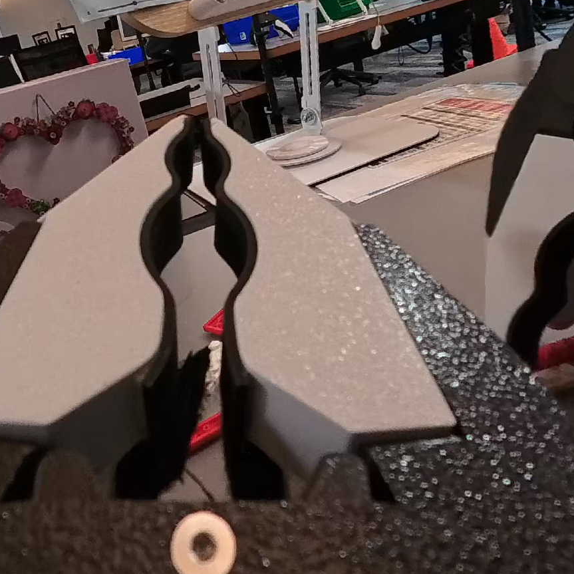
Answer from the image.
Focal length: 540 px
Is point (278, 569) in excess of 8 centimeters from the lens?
no
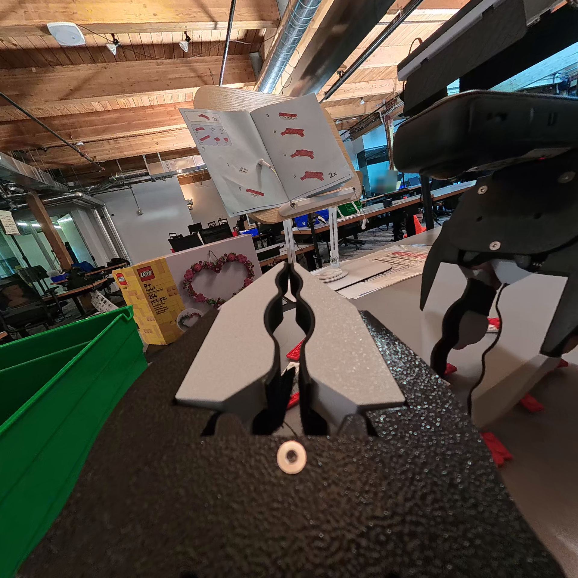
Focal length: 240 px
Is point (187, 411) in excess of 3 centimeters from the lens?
yes
